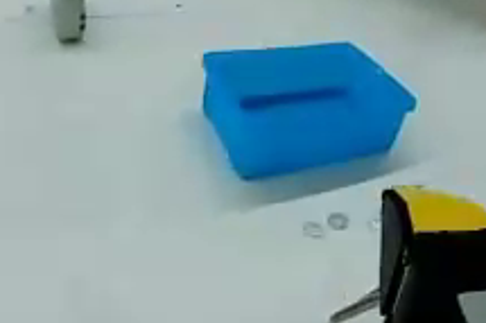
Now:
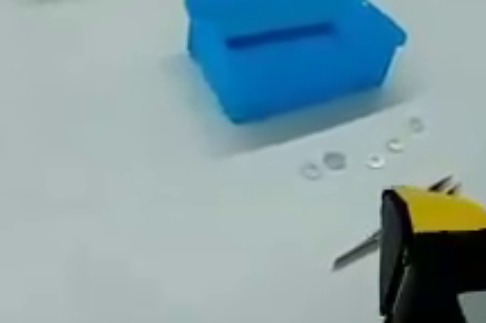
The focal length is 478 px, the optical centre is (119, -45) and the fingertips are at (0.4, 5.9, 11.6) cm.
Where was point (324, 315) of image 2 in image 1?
out of view
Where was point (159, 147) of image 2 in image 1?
[169, 197]
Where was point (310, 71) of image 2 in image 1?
[321, 133]
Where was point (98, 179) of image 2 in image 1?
[107, 222]
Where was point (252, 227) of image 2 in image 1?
[254, 278]
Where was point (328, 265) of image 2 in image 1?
[326, 319]
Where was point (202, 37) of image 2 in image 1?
[217, 95]
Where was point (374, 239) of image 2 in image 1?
[371, 296]
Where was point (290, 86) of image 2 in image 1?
[300, 147]
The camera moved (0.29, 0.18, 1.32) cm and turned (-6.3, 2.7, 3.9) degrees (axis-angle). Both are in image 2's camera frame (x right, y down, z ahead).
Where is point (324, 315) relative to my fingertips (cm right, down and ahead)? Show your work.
Match in image 1: out of view, so can't triangulate
Depth ~ 18.8 cm
Right of the camera ~ 11.2 cm
Down from the camera ~ 19.7 cm
Offset = (right, down, depth) - fingertips = (11.2, 19.7, 18.8) - (0.4, 5.9, 11.6) = (10.8, 13.8, 7.2) cm
If I closed now, would that point be between the fingertips? no
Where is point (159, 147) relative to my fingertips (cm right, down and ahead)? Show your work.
Match in image 1: (169, 197)
Lens distortion: too large to triangulate
Depth ~ 32.0 cm
Right of the camera ~ 2.8 cm
Down from the camera ~ 13.7 cm
Offset = (right, down, depth) - fingertips = (2.8, 13.7, 32.0) - (0.4, 5.9, 11.6) = (2.4, 7.8, 20.4) cm
If I closed now, would that point be between the fingertips? no
